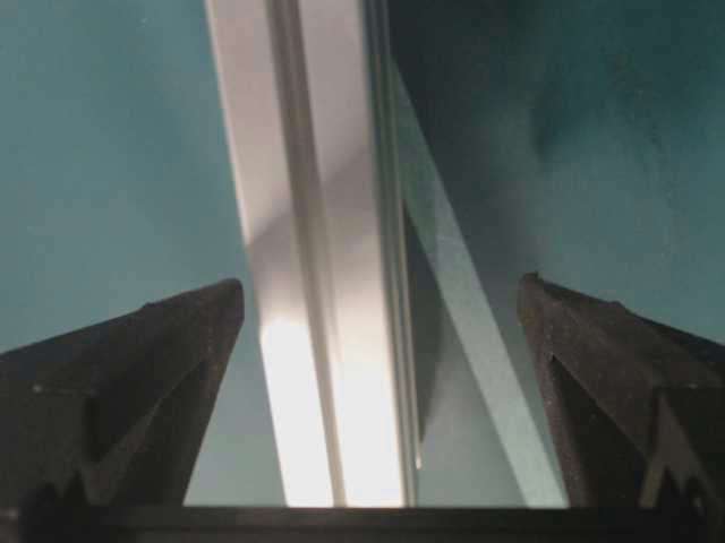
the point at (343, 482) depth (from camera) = 7.1 in
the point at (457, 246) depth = 8.3 in
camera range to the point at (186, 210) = 8.4 in
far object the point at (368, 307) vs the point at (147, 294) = the point at (147, 294)
